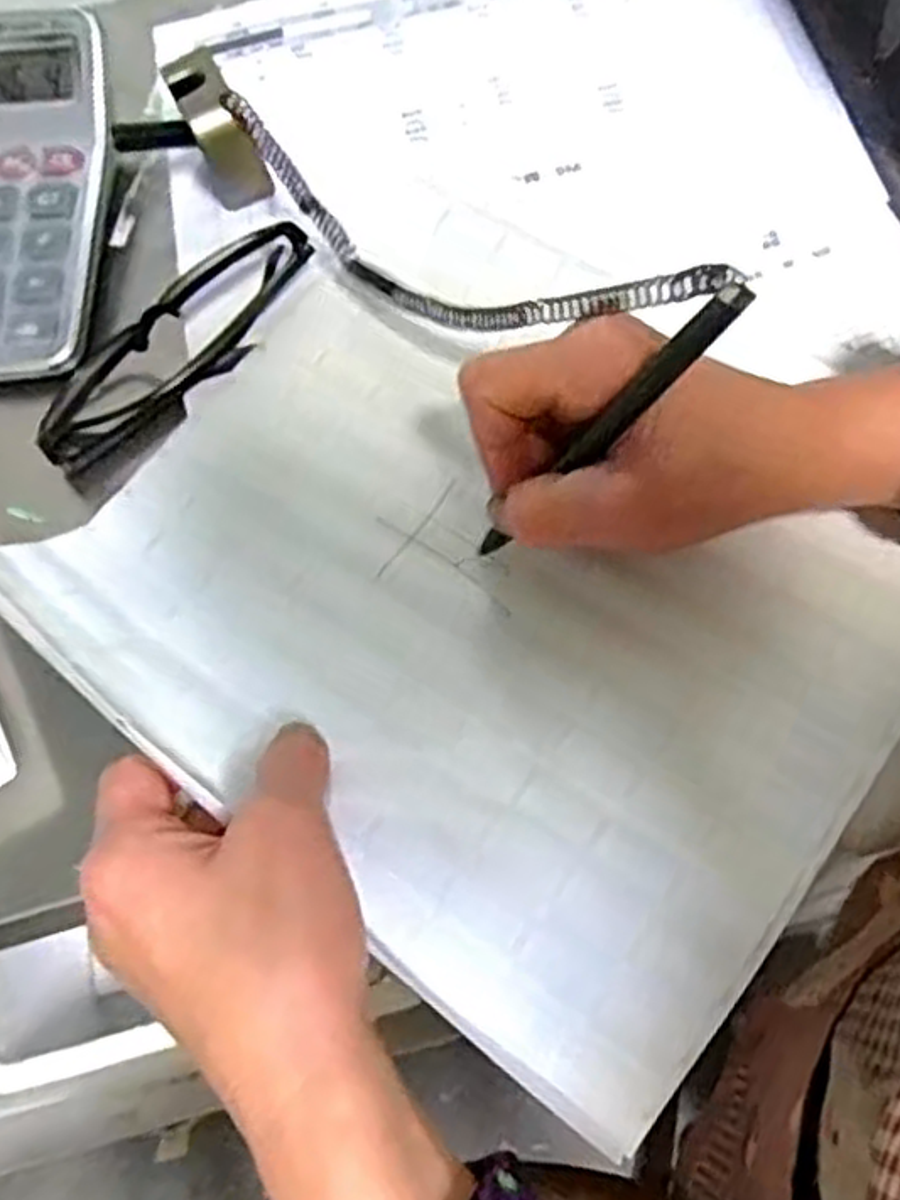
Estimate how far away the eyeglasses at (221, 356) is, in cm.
40.4
